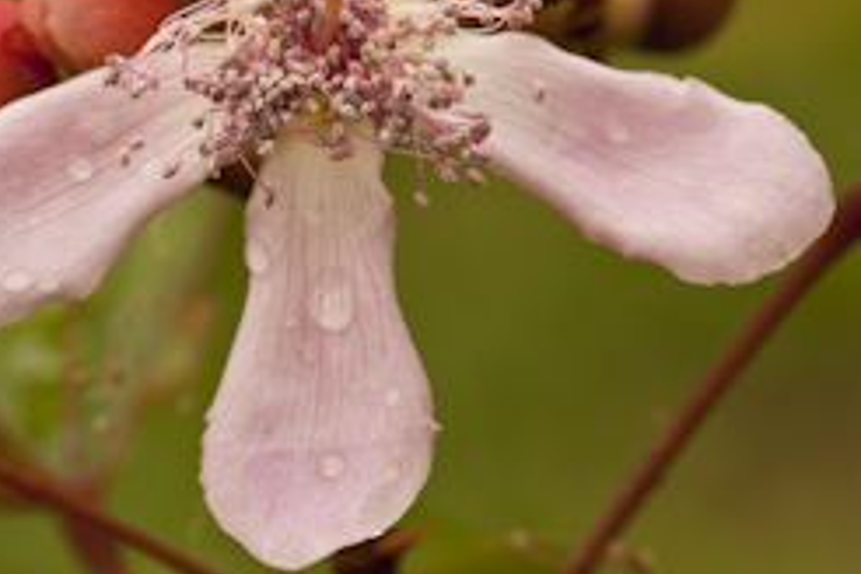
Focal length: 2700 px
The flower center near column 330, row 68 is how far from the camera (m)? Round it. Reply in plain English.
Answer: Depth: 0.15 m.
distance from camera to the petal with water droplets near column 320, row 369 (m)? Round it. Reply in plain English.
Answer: 0.15 m or so.
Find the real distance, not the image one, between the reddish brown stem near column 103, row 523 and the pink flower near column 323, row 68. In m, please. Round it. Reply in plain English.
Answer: Around 0.03 m, point to point.
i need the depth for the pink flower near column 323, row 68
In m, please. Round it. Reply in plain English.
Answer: Close to 0.15 m.
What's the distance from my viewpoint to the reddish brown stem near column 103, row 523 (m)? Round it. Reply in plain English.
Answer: Looks like 0.15 m.
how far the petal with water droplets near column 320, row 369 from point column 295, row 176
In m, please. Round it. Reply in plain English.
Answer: I'd say 0.01 m.
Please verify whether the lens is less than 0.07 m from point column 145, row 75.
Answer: nope
